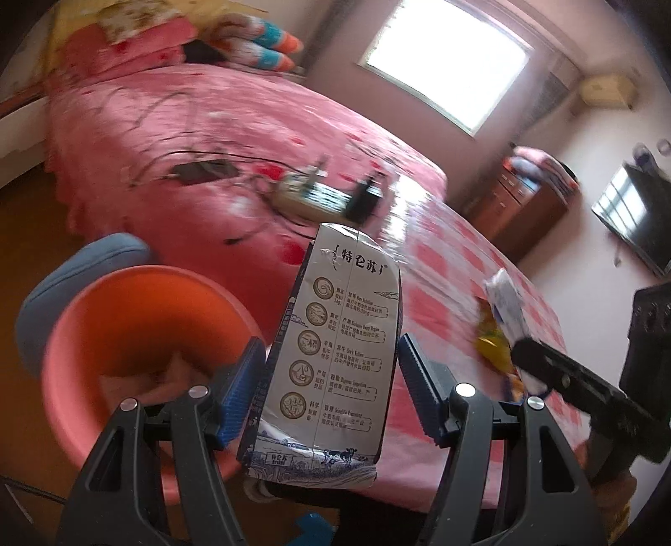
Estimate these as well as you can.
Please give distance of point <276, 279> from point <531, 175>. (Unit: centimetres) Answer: 185.6 cm.
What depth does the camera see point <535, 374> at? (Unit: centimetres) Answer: 9.9 cm.
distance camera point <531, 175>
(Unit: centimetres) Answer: 126.7 cm.
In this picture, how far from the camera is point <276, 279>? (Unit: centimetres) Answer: 31.0 cm.
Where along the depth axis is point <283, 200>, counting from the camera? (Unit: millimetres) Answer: 414 mm.
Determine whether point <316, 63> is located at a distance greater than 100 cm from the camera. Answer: Yep.
